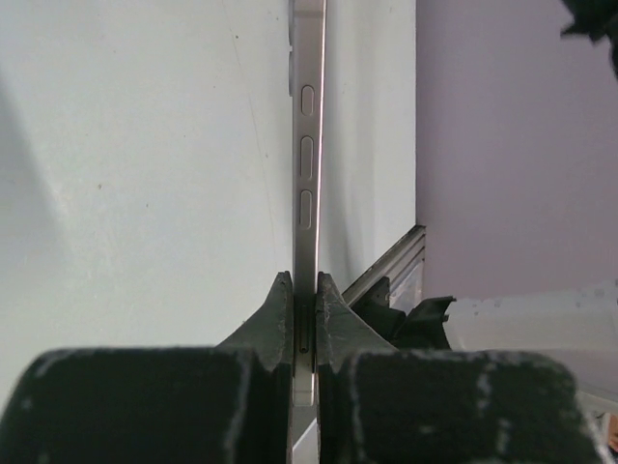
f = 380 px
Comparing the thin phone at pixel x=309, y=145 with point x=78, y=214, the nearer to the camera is the thin phone at pixel x=309, y=145.
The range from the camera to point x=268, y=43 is 353 mm.
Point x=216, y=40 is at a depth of 303 mm.
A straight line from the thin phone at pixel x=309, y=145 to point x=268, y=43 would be 305 mm long.
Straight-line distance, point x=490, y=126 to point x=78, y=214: 666 mm.
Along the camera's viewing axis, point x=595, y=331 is 392 mm out.
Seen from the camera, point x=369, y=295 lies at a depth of 605 mm.
